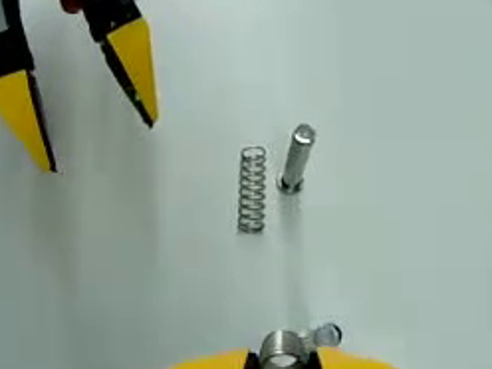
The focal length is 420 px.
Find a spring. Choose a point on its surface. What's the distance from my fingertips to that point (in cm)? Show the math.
Where the fingertips would meet: at (297, 346), depth ≈ 12.5 cm
Spring: at (252, 165), depth ≈ 26.0 cm
Ahead = object depth - fingertip depth = 26.0 - 12.5 = 13.5 cm
Right of the fingertips ≈ -2.4 cm
Down from the fingertips ≈ -5.5 cm
Distance = √(ahead² + right² + down²) = √(13.5² + (-2.4)² + (-5.5)²) = 14.8 cm
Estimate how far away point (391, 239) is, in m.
0.250
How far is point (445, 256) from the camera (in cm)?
24.8
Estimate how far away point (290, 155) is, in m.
0.224
